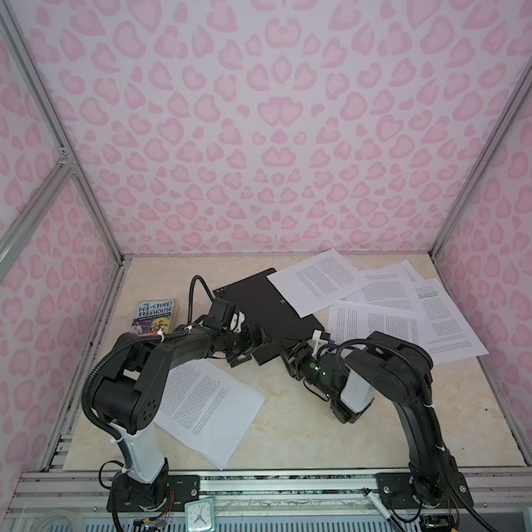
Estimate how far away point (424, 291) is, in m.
1.119
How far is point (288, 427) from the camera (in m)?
0.847
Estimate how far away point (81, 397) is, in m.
0.452
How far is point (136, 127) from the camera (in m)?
0.913
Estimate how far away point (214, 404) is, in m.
0.883
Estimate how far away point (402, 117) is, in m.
0.901
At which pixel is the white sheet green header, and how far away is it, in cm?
(448, 327), 103.0 cm
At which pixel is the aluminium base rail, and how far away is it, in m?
(58, 497), 0.761 m
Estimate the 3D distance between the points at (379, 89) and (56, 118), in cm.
83.9
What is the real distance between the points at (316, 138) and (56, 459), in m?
1.082
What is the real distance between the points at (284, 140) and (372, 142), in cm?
25.3
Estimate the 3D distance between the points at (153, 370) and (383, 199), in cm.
92.2
